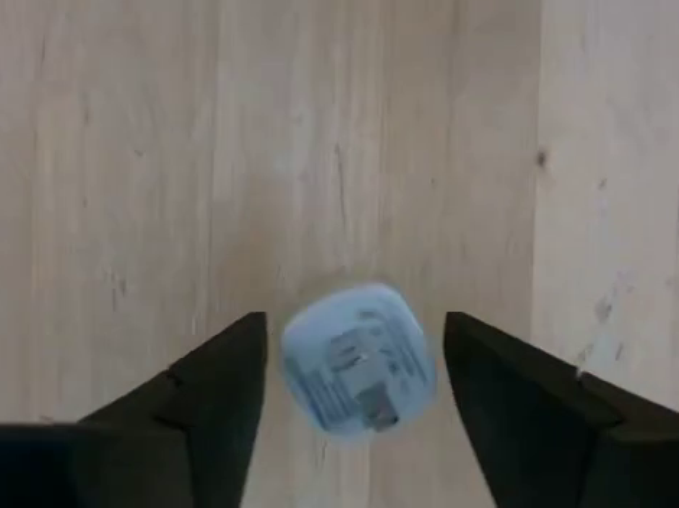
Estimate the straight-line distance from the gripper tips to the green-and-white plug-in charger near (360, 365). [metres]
roughly 0.008m
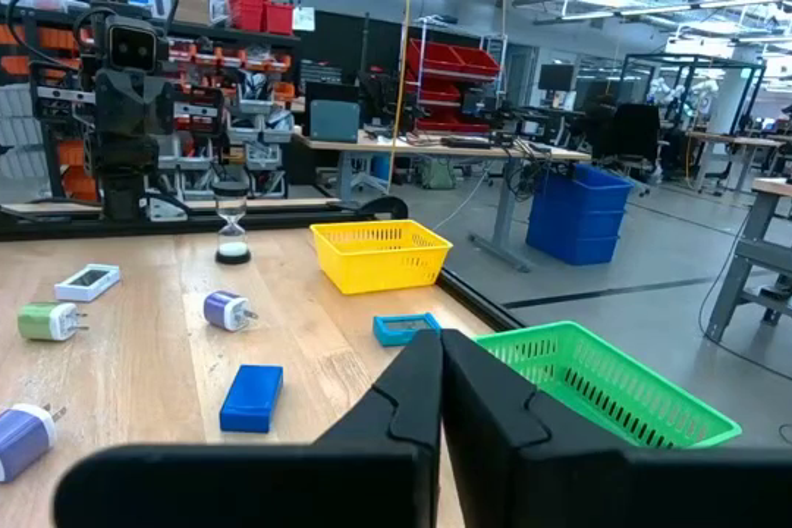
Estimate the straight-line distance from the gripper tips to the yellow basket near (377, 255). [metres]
roughly 0.443m
